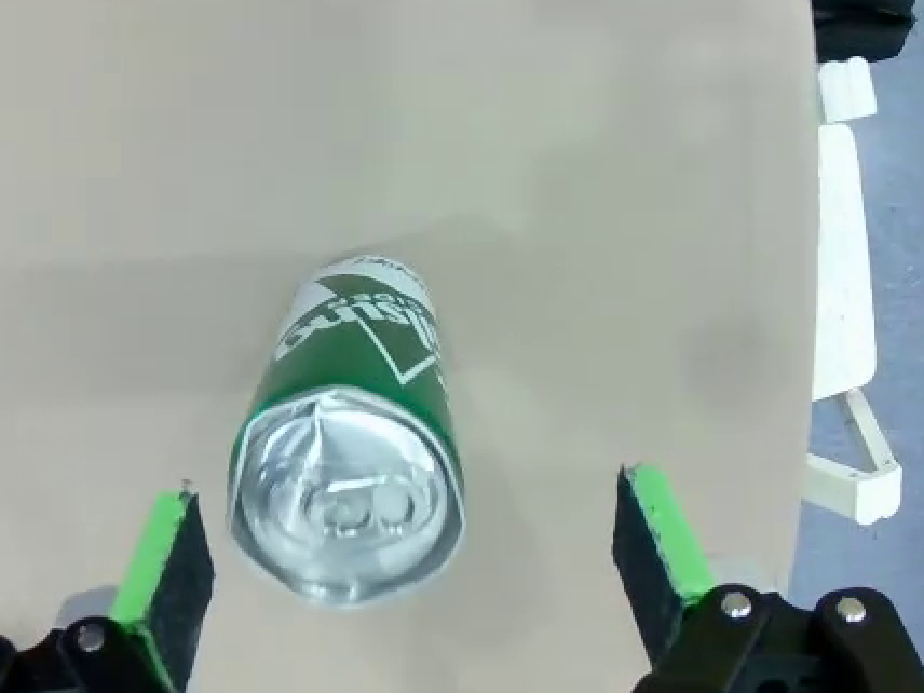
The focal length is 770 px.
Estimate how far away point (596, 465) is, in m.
0.30
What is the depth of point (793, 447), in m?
0.30
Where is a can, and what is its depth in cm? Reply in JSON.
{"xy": [348, 488], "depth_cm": 15.3}
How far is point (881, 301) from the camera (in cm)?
124.7
